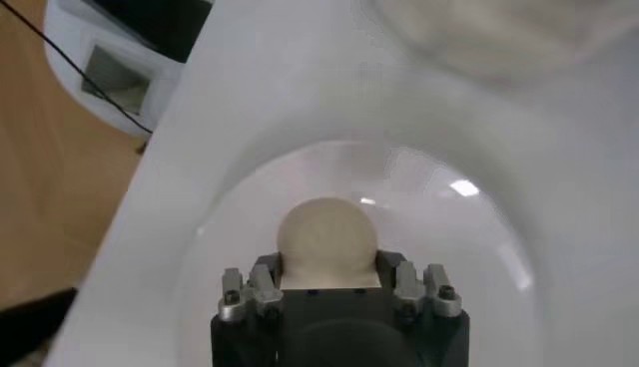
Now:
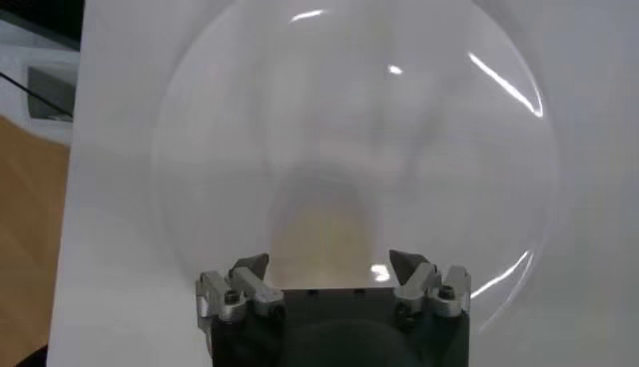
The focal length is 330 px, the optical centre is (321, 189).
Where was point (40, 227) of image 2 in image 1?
[51, 182]
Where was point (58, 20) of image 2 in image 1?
[138, 20]
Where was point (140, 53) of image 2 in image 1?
[205, 148]
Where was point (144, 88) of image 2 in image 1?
[198, 180]
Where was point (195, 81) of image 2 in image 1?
[244, 200]
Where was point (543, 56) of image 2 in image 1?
[555, 267]
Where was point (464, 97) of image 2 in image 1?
[473, 286]
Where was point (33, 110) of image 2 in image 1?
[86, 83]
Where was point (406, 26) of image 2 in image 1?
[443, 209]
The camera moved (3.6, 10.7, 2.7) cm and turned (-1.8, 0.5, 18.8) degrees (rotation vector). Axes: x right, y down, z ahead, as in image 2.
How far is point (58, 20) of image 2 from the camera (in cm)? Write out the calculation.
Match in image 1: (138, 20)
Lens distortion: small
Without the rotation = (138, 20) rotated by (1.8, -0.5, -18.8) degrees = (84, 76)
Disparity in y = 76 - 20 = 56 px
Pixels from centre = 76 - 189 = -113 px
Depth = (focal length · move down - pixels from centre · move ahead) / disparity = (330 · 10.7 - (-113) · 2.7) / 56 = (3531 - (-305.1)) / 56 = 3836.1 / 56 = 68.5 cm
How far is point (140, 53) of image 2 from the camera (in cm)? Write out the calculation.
Match in image 1: (205, 148)
Lens distortion: small
Without the rotation = (205, 148) rotated by (1.8, -0.5, -18.8) degrees = (193, 178)
Disparity in y = 178 - 53 = 125 px
Pixels from centre = 178 - 189 = -11 px
Depth = (focal length · move down - pixels from centre · move ahead) / disparity = (330 · 10.7 - (-11) · 2.7) / 125 = (3531 - (-29.7)) / 125 = 3560.7 / 125 = 28.5 cm
